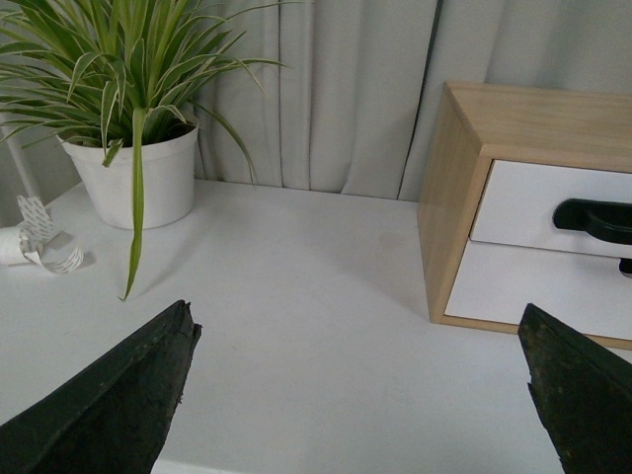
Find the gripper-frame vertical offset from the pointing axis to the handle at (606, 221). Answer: 7.7 cm down
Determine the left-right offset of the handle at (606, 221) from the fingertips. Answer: 23.3 cm right
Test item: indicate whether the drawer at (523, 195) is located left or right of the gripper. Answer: right
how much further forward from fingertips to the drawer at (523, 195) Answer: ~23.7 cm
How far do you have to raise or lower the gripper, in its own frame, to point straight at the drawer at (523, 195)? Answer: 6.5 cm down
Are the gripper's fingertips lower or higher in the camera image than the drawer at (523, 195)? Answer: lower
